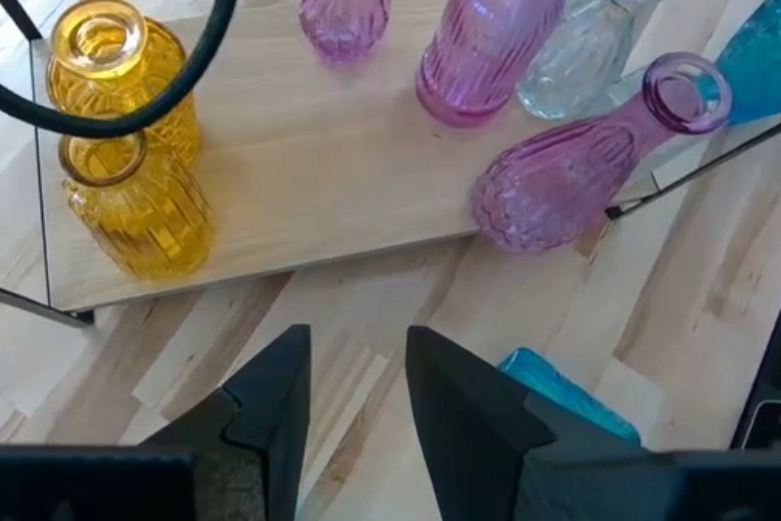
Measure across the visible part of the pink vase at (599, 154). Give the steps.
Physical span: about 14.0 cm
Edges: (484, 232), (719, 75)
Span in the image = sqrt((719 - 484)^2 + (232 - 75)^2) = 283 px
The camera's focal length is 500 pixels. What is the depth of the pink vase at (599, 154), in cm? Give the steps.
Distance from the camera = focal length * physical span / span in the image = 500 * 14.0 / 283 = 24.7 cm
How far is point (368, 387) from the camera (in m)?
0.338
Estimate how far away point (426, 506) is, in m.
0.320
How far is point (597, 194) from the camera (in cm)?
25.5
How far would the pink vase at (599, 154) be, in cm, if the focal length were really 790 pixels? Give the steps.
Distance from the camera = focal length * physical span / span in the image = 790 * 14.0 / 283 = 39.1 cm
